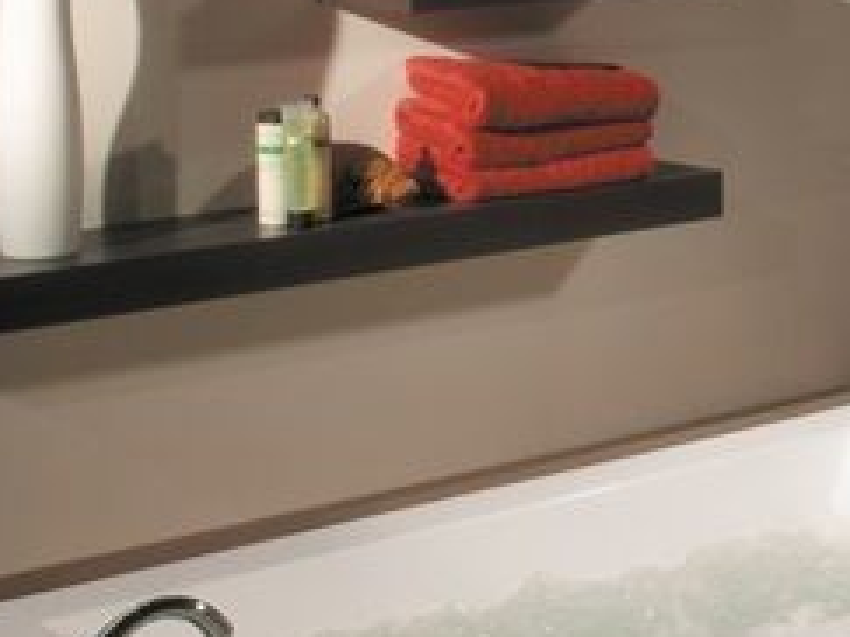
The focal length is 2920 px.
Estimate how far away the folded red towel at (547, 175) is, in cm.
376.2
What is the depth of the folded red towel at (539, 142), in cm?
375.0
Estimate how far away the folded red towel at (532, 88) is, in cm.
375.2
